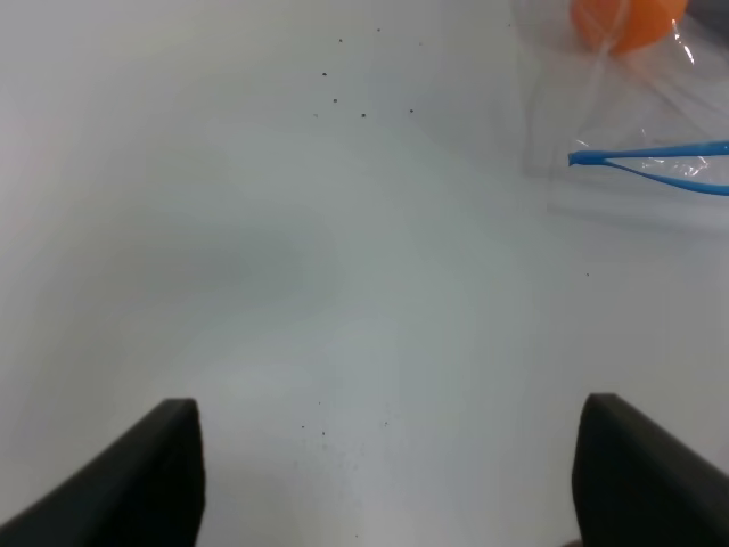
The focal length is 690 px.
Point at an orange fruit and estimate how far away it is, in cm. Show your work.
Location: (623, 25)
Opposite edges: (575, 27), (673, 27)
Size in the image = 673 - 575 = 98 px
Real size ~ 7.6 cm
Depth = focal length * real size / size in the image = 690 * 7.6 / 98 = 53.5 cm
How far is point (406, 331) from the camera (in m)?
0.394
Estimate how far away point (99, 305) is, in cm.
38.9
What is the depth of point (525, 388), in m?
0.382
